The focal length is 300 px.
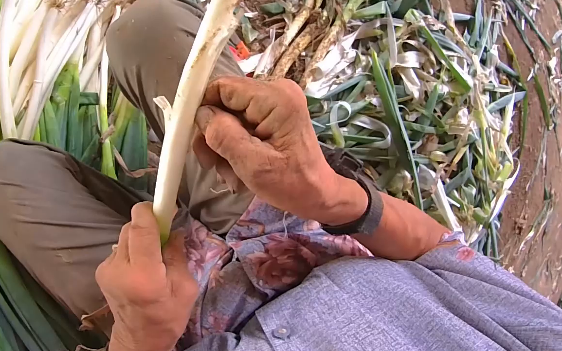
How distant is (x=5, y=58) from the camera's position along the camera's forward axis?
268 millimetres

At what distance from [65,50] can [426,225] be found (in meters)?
0.567

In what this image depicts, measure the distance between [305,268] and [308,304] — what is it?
0.077m

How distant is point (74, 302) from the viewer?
273 millimetres

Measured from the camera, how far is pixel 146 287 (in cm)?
17.1

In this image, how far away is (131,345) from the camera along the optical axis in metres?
0.189

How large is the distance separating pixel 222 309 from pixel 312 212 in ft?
0.486

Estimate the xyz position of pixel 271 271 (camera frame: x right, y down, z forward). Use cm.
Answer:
(-0.7, 9.5, 28.7)

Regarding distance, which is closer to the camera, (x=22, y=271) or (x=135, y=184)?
(x=22, y=271)

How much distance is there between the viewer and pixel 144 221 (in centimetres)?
19.7

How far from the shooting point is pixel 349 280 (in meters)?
0.248

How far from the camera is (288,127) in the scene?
0.566 ft

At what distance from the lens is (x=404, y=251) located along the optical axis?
276 millimetres

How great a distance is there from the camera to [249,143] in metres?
0.169

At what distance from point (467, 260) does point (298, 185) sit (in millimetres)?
193

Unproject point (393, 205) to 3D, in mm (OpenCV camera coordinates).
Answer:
(103, 29, 259)

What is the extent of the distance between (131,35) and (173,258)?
7.97 inches

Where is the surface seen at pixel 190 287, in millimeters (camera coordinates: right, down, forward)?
(-64, 85, 205)

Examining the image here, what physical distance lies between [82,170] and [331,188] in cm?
34.1
